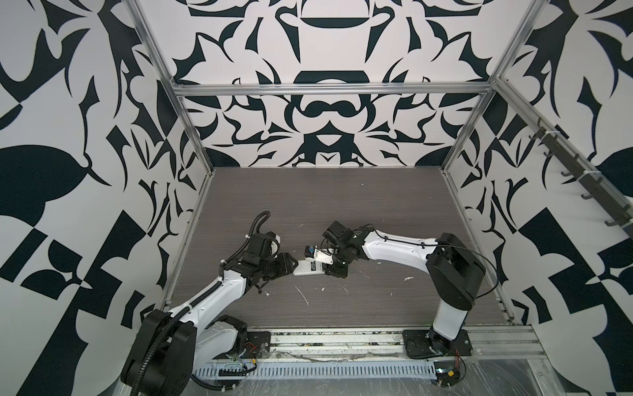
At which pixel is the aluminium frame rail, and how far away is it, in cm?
(339, 89), 93.5 cm
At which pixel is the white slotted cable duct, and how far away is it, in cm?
(413, 368), 72.3 cm
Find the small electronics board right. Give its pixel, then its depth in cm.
(448, 373), 71.7 cm
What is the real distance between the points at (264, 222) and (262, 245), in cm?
9.7
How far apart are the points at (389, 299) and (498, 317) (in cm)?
35.4
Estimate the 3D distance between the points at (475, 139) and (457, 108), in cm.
15.1
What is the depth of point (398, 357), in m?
0.734
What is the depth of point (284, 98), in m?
0.994
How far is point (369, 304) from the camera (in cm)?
84.5
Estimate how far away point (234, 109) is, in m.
1.021
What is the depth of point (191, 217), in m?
1.112
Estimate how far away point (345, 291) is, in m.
0.862
